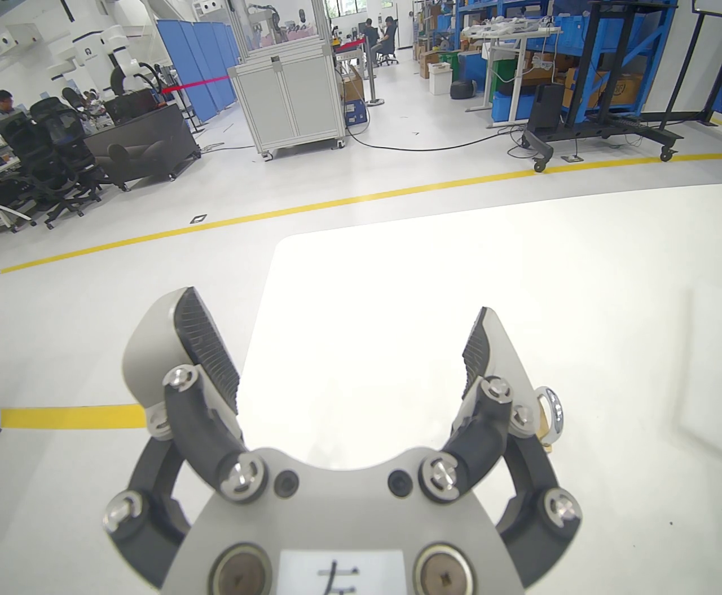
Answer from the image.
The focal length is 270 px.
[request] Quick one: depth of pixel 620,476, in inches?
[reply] 7.3 inches
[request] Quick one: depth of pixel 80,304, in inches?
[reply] 64.5 inches
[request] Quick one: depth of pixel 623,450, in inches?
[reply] 7.7 inches
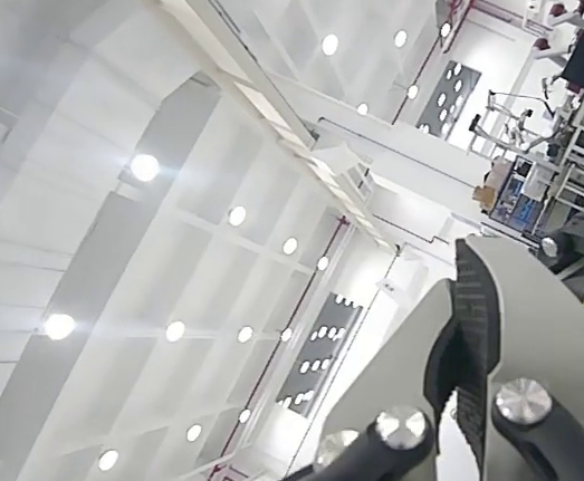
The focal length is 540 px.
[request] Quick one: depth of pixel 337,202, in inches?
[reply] 271.1 inches
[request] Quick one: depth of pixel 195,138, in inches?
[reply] 186.3 inches
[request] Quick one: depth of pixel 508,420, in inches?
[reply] 3.0 inches
